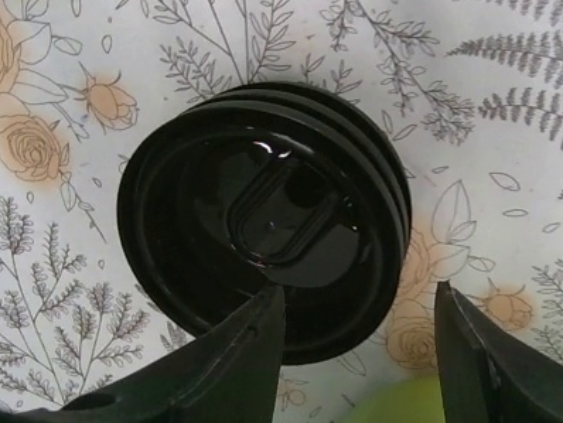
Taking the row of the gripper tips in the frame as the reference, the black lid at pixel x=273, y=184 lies above it.
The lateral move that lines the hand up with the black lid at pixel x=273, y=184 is 0.027 m to the left.
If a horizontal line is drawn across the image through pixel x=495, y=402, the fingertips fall above it.
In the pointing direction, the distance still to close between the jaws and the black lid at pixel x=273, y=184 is 0.040 m.
